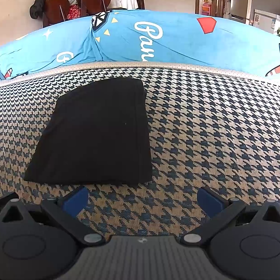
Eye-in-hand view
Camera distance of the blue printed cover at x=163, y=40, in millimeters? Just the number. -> 433
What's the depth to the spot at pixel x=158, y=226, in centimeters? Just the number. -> 18.0
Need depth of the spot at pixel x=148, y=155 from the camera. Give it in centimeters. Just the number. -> 23.4
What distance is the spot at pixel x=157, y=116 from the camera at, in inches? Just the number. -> 12.4
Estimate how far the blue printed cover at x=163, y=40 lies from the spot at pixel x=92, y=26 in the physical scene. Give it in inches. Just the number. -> 9.0
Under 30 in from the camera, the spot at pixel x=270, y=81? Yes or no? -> yes
